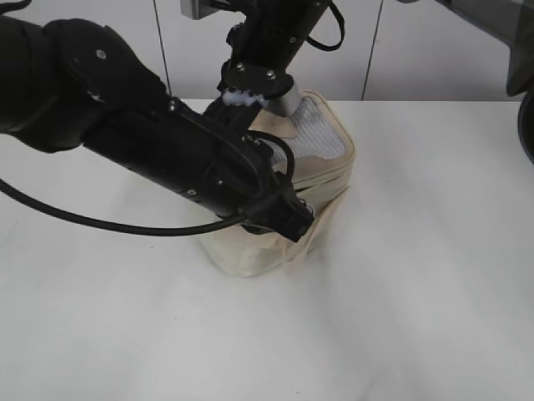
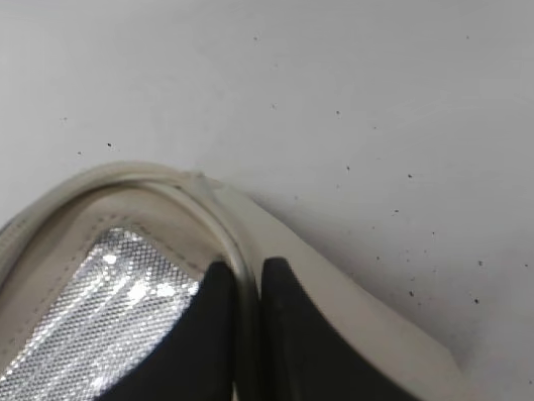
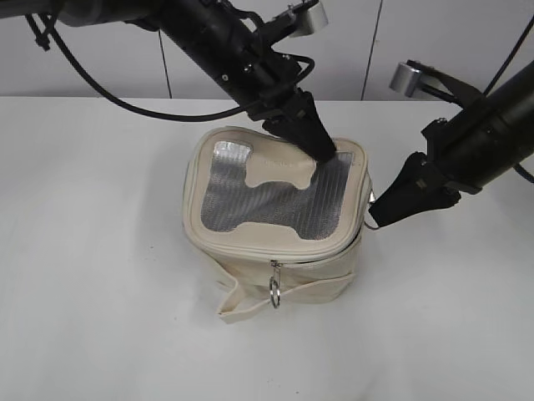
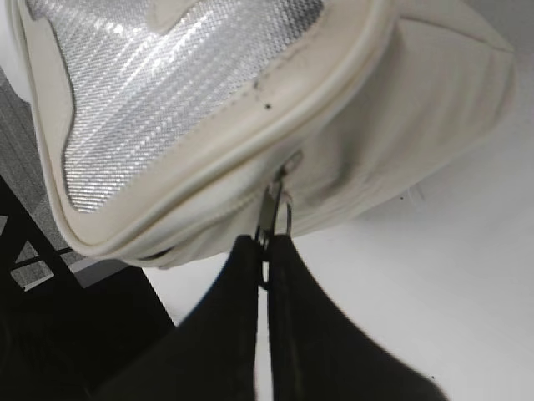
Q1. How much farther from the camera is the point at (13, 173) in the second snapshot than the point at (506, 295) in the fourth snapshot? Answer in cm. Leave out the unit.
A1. 12.0

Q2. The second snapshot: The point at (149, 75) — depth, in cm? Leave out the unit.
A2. 32.0

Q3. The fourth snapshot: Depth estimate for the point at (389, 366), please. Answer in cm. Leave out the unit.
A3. 6.2

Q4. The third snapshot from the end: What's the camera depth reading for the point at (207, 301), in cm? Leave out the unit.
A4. 9.4

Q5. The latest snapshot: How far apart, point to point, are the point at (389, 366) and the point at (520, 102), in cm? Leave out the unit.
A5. 19.6

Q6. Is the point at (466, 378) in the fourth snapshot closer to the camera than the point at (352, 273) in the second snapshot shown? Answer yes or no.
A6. yes

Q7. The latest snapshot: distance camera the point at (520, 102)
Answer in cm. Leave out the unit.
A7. 20.9

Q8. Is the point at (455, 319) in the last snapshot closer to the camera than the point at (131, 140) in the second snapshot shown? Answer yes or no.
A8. yes

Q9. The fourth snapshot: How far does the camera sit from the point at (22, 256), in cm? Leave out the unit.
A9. 56.3

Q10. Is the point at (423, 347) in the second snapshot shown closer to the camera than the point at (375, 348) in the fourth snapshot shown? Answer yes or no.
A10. no

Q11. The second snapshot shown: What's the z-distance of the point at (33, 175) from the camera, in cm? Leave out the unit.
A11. 32.6

